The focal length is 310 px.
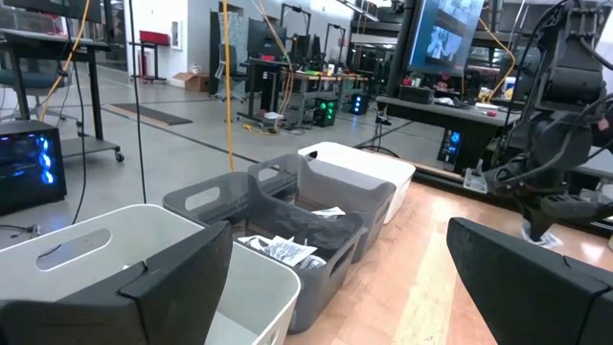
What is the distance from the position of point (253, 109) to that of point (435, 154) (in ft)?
6.96

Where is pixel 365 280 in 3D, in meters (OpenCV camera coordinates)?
(0.066, 0.123, 0.365)

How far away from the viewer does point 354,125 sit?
166.08 inches

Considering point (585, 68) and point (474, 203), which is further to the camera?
point (474, 203)

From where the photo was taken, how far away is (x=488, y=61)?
274.8 centimetres

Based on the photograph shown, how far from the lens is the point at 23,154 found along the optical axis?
5.029ft

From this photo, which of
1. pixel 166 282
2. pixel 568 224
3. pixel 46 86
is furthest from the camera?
pixel 46 86

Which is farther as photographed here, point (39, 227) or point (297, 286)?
point (39, 227)

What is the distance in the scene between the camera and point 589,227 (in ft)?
1.95

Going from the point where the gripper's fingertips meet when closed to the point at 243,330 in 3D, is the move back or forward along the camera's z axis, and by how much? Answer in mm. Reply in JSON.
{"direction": "forward", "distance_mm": 161}

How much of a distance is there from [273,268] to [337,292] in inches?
4.93

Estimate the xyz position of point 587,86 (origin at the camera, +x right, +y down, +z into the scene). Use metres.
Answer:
(0.373, -0.119, 0.411)

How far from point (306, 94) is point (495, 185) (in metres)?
3.29

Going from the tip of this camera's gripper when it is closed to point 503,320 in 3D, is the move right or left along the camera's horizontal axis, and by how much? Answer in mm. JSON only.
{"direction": "right", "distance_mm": 41}

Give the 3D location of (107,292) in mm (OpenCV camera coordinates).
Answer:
(-40, 23, 60)

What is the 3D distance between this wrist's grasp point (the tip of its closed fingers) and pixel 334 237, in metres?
0.27

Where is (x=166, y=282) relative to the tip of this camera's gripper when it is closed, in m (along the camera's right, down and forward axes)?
(-0.041, 0.004, -0.042)

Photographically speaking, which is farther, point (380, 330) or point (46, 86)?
point (46, 86)

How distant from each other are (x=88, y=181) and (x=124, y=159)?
425mm

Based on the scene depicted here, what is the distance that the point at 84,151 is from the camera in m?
2.03

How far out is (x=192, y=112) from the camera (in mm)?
3727

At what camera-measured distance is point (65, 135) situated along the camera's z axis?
8.040 ft

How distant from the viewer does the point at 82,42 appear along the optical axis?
1789 mm

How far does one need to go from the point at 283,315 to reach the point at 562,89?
0.47m

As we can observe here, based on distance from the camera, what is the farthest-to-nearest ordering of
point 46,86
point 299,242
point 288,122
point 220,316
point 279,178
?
point 288,122, point 46,86, point 279,178, point 299,242, point 220,316

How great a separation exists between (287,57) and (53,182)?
245.8cm

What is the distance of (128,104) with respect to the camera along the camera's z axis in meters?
3.67
